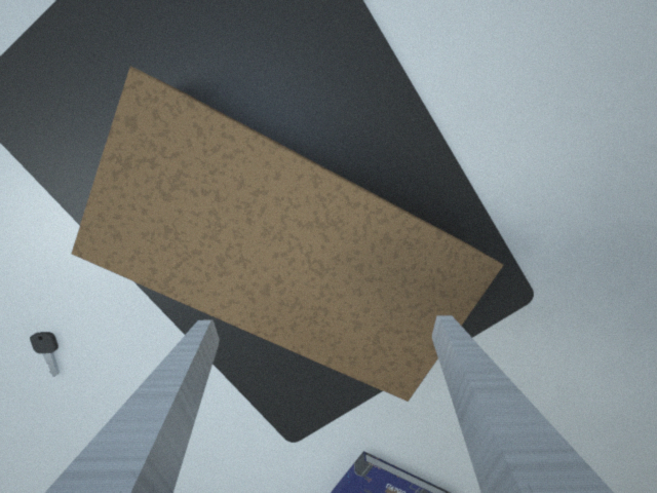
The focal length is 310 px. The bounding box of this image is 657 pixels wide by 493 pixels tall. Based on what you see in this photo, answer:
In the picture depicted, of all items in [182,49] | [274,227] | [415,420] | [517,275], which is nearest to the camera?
[274,227]

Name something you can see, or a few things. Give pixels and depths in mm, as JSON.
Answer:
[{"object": "key", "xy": [46, 348], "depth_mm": 269}, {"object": "box", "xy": [272, 240], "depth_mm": 194}]

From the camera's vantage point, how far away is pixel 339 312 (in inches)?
8.16

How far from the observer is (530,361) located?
28.3 cm

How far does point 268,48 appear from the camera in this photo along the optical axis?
21.2 cm

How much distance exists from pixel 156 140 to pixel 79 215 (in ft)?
0.392

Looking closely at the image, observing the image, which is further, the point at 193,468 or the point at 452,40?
the point at 193,468

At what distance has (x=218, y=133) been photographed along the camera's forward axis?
0.579 ft

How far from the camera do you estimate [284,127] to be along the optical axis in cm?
22.6

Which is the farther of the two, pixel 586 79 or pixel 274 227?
pixel 586 79

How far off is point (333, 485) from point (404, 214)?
0.978 feet

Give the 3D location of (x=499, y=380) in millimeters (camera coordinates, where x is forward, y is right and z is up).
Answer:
(100, 55, -43)

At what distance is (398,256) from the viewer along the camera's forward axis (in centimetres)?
19.7

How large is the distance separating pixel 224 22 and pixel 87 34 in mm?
92

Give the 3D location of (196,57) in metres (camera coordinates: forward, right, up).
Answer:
(0.213, -0.090, 0.130)

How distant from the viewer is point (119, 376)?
0.925 ft

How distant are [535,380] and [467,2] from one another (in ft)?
1.034

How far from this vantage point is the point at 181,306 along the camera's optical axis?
262mm
